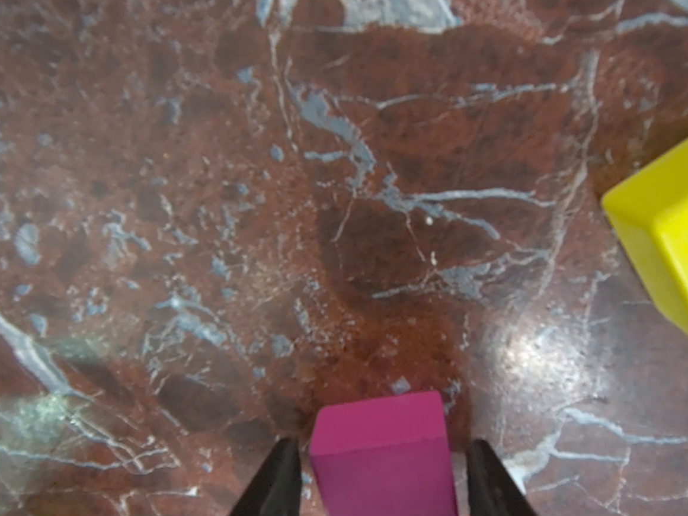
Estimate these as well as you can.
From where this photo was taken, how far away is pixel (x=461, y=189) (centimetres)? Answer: Approximately 8.1 cm.
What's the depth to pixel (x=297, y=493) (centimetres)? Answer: Approximately 9.7 cm.
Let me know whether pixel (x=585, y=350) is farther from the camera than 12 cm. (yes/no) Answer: No.
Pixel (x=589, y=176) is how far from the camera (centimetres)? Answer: Approximately 7.6 cm.
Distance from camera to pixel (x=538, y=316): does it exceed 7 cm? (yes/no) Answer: Yes.
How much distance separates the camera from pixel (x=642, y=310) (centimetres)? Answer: Approximately 8.4 cm.
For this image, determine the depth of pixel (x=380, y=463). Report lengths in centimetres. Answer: Approximately 8.9 cm.
